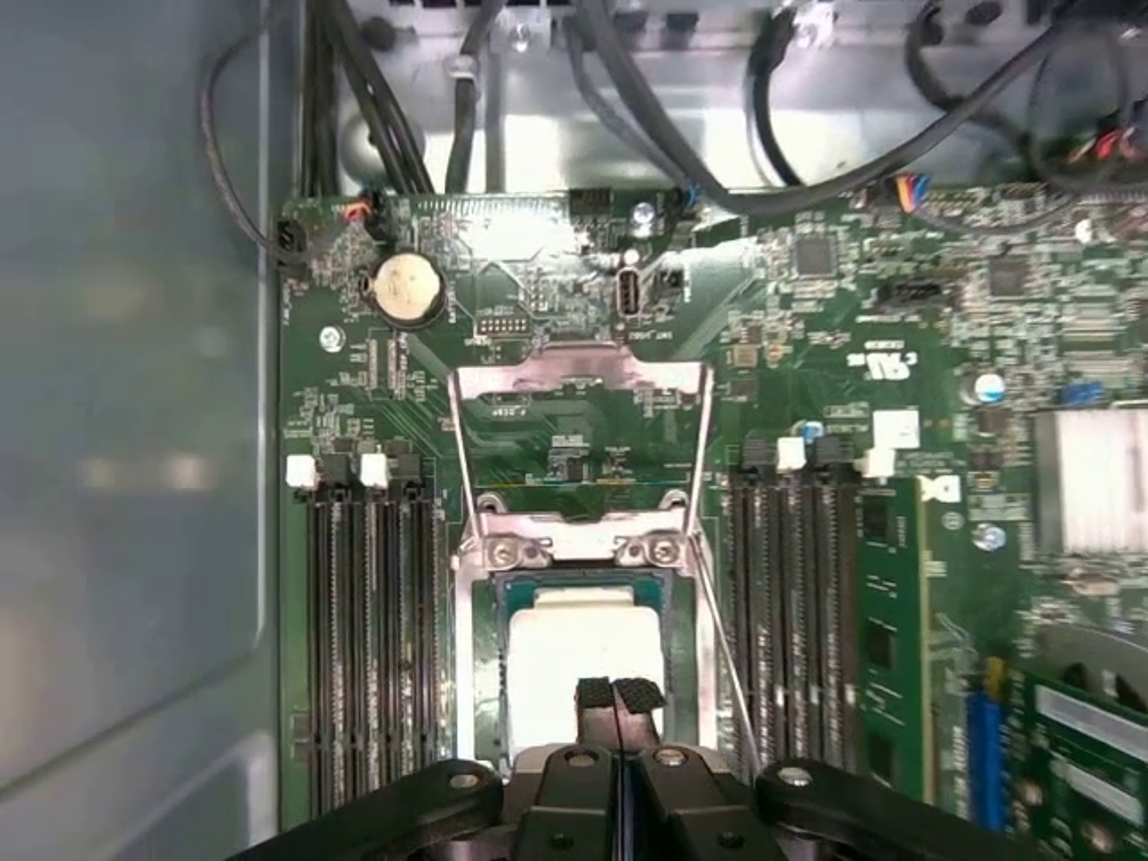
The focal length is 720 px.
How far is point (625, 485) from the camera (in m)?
0.21
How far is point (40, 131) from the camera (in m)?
0.12
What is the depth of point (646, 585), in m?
0.20
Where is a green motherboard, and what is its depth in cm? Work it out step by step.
Position in the image: (827, 384)
Opposite edges: (282, 510), (1051, 505)
Size in the image = sqrt((1051 - 282)^2 + (510 - 505)^2) = 769 px
Actual size ≈ 22.7 cm
Depth = focal length * actual size / size in the image = 720 * 22.7 / 769 = 21.3 cm
